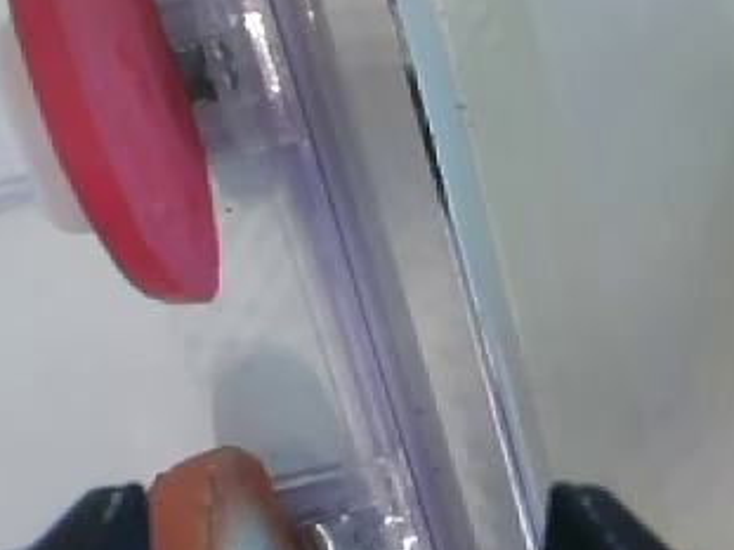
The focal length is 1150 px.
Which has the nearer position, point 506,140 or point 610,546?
point 610,546

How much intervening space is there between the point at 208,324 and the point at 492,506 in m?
0.080

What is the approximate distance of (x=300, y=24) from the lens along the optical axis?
0.803 feet

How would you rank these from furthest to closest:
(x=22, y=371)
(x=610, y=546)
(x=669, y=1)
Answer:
(x=22, y=371), (x=669, y=1), (x=610, y=546)

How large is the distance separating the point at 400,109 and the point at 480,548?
10.8 cm

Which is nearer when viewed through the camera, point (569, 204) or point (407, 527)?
point (569, 204)

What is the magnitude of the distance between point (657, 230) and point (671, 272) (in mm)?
11

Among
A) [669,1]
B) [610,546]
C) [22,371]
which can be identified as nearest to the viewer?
[610,546]

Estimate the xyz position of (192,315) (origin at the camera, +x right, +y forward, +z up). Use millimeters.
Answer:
(-40, 264, -9)

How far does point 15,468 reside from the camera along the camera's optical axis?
0.273 m

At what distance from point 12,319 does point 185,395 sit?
43 millimetres

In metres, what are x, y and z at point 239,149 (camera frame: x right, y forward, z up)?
(-0.028, 0.253, 0.028)

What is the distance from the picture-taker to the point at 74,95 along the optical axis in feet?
0.528

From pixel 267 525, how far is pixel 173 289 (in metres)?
0.077

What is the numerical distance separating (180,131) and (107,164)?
0.173 feet

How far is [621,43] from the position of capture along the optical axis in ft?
0.813

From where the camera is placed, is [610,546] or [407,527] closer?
[610,546]

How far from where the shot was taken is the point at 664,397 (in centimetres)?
27.2

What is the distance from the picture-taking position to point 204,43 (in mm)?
246

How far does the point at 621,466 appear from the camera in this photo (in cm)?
27.7

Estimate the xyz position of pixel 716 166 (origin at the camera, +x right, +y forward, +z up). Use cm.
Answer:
(7.6, 25.5, 2.4)

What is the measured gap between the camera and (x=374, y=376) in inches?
10.59

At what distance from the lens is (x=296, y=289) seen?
0.862 ft
